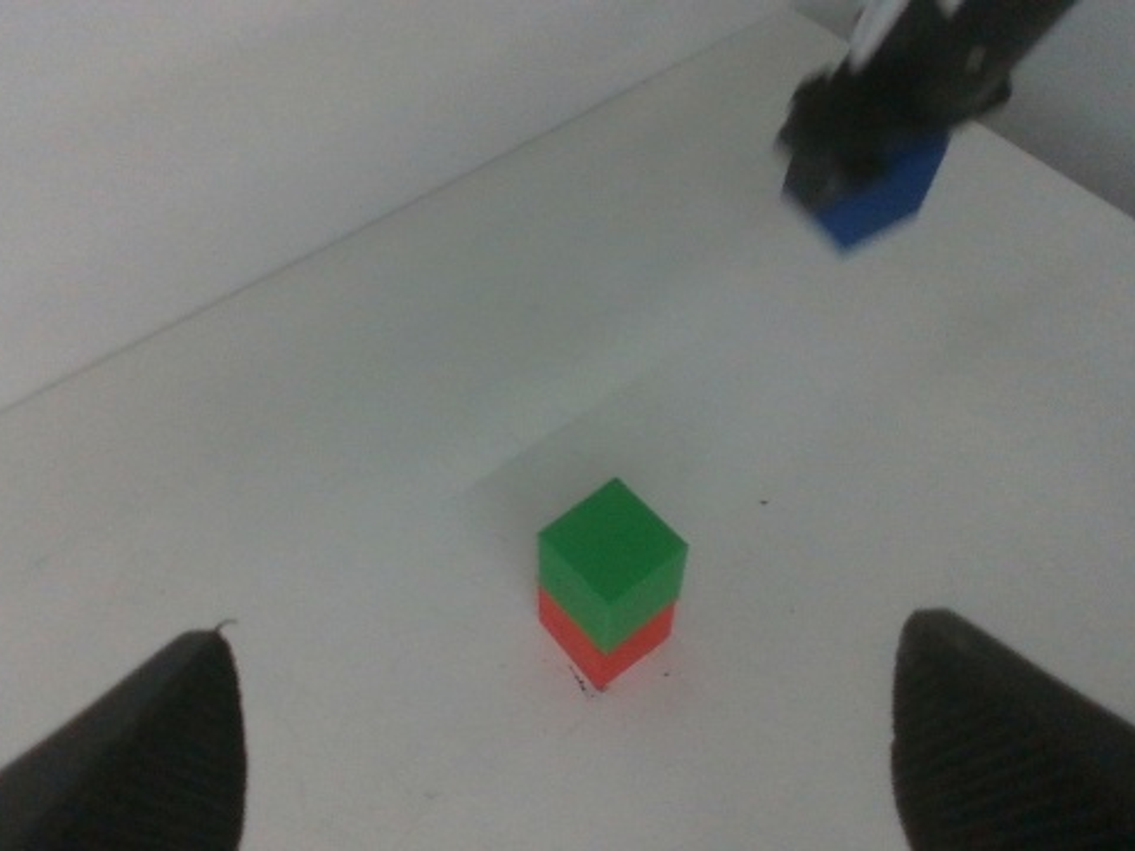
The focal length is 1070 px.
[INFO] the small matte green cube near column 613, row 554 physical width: 65mm
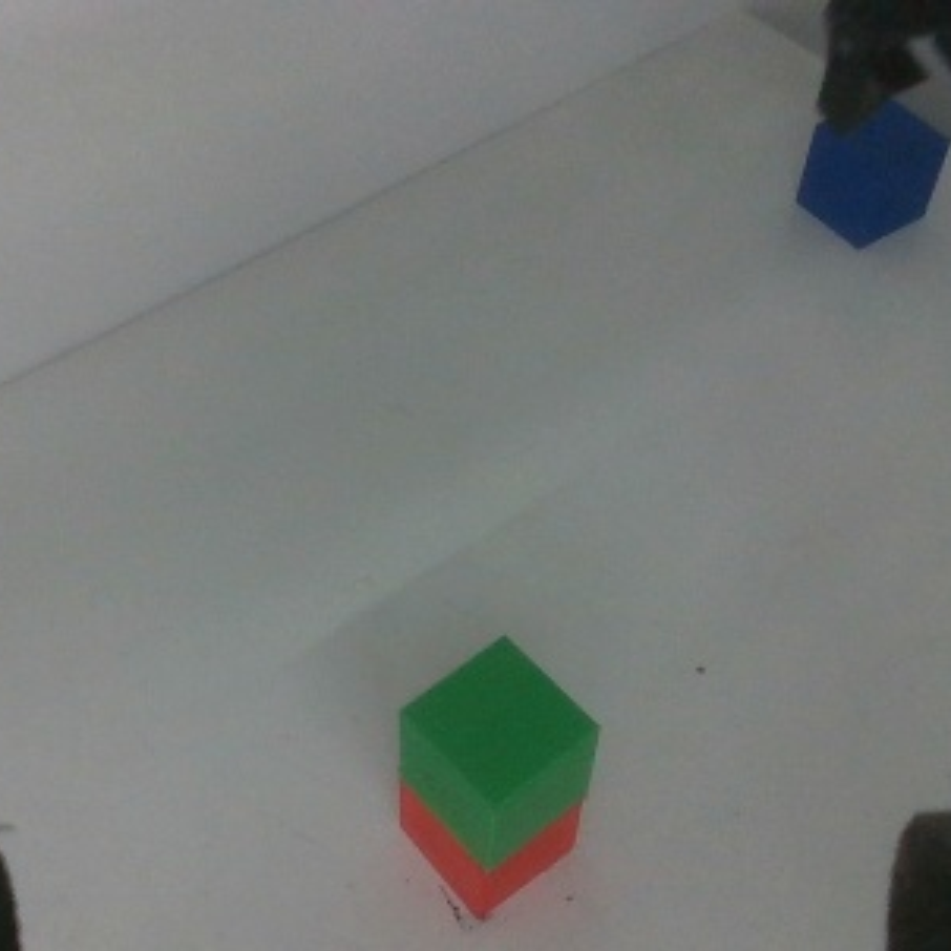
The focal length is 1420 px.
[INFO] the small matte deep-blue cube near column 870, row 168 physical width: 72mm
